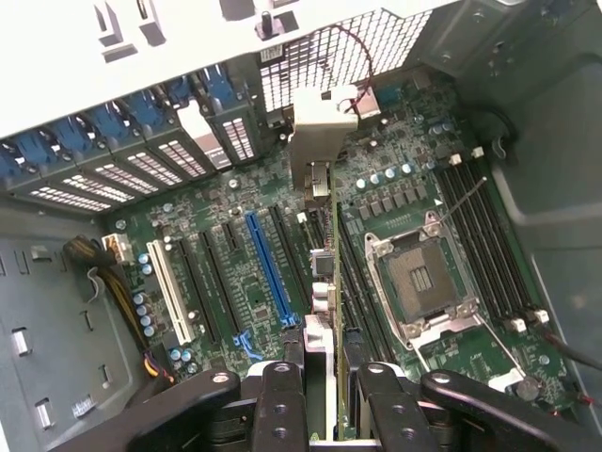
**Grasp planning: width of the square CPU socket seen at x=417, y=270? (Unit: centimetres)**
roughly 4.9 centimetres

